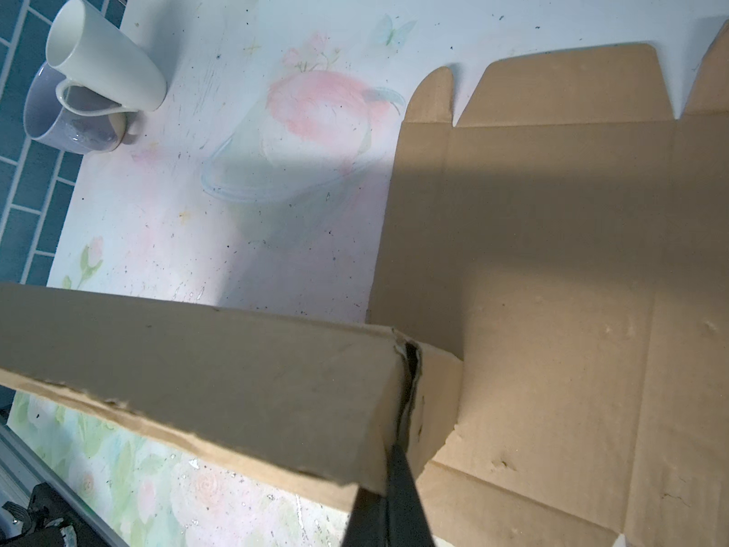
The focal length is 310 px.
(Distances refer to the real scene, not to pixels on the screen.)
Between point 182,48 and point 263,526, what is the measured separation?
591 mm

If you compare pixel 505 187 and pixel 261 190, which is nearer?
pixel 505 187

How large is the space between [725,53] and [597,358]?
0.200 meters

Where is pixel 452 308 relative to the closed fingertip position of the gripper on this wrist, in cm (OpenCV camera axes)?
(6.9, -2.6, 16.1)

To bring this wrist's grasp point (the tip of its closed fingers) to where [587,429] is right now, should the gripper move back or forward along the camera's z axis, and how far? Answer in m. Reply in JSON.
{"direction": "forward", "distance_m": 0.108}

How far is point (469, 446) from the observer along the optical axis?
230mm

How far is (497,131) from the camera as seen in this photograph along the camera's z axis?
26.2cm

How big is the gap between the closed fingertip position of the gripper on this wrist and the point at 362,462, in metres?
0.022

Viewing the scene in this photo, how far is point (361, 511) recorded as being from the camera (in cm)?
6.7

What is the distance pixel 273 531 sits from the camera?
0.959ft

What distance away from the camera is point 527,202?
0.242 m

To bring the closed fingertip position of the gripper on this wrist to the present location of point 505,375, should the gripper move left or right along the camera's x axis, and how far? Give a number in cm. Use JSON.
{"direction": "right", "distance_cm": 10.4}

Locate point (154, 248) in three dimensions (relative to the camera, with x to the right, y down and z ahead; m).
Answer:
(-0.281, -0.030, 0.436)

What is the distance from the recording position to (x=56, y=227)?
588 millimetres

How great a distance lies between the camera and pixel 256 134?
0.388m

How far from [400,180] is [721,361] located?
25.9 cm

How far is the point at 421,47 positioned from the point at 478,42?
0.055 meters

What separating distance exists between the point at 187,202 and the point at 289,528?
37.5cm

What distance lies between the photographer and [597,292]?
0.211m

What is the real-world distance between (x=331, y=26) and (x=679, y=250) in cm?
39.0

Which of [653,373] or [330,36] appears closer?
[653,373]

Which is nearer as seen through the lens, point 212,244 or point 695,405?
point 695,405

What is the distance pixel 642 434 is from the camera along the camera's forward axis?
18.7 cm

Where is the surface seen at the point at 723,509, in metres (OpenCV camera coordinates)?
(0.217, 0.133, 0.166)

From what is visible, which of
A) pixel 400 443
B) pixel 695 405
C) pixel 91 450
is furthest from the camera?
pixel 91 450

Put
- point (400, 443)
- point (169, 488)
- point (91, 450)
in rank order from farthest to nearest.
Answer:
point (91, 450), point (169, 488), point (400, 443)

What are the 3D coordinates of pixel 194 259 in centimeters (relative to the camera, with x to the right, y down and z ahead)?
(-21.0, -1.5, 39.9)
